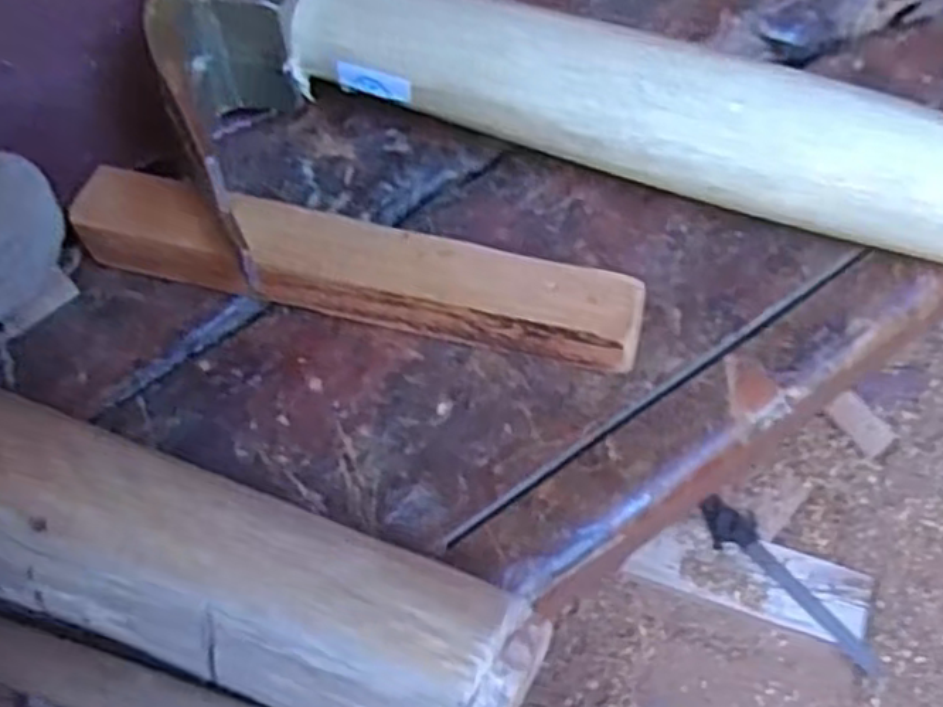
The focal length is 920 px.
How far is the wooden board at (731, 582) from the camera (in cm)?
107.7
